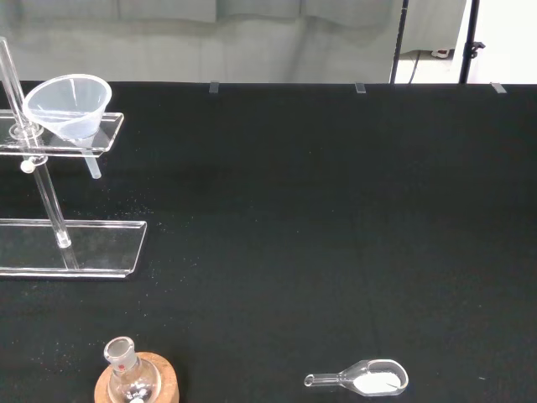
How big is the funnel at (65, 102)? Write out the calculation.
True size ≈ 8.4 cm
Endpoints: (33, 89), (102, 117)
Size in pixels = √((102 - 33)² + (117 - 89)²) = 74 px
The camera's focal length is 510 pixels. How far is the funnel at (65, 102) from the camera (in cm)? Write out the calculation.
Distance from the camera = focal length · true size / size in pixels = 510 · 8.4 / 74 = 57.9 cm
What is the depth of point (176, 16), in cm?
130.8
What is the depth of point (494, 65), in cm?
163.6
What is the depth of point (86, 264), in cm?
65.8
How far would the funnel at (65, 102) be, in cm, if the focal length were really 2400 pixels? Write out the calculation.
Distance from the camera = focal length · true size / size in pixels = 2400 · 8.4 / 74 = 272.4 cm
